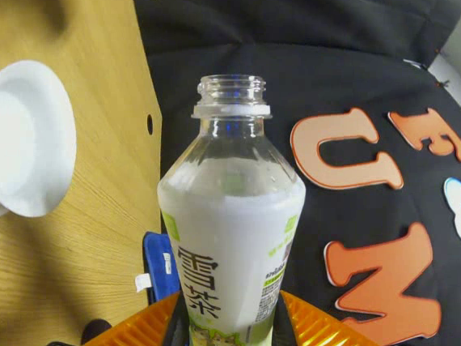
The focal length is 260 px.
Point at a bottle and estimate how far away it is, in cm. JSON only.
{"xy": [232, 190], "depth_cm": 8.2}
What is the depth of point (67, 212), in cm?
21.5
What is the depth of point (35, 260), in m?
0.15
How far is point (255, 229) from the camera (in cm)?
8.2
